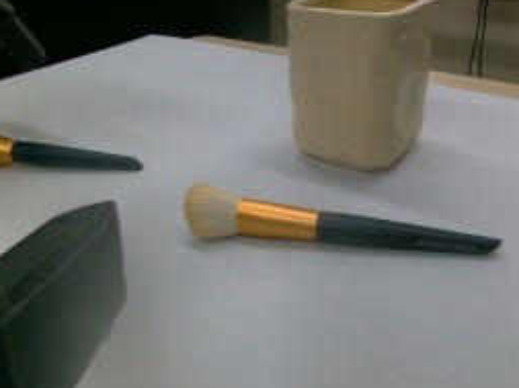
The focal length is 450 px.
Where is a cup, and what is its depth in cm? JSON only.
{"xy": [357, 27], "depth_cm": 26.0}
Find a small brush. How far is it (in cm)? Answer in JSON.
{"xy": [222, 216], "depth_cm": 25.0}
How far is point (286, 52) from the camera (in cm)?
63.7
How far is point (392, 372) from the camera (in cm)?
18.2
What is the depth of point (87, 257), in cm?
7.3
